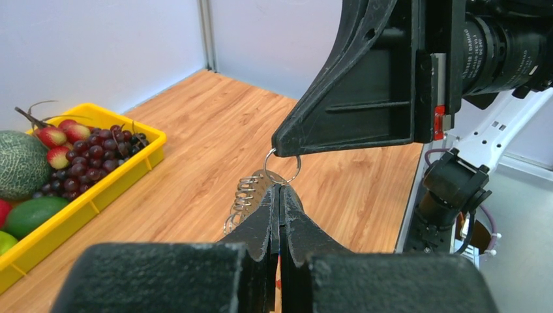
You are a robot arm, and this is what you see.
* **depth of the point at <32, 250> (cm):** 40.7
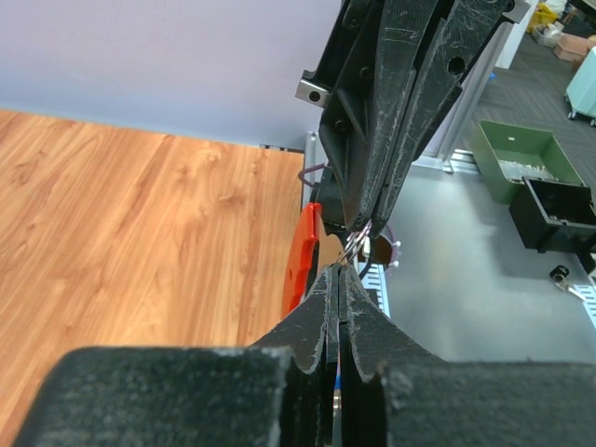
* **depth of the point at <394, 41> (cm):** 16.1
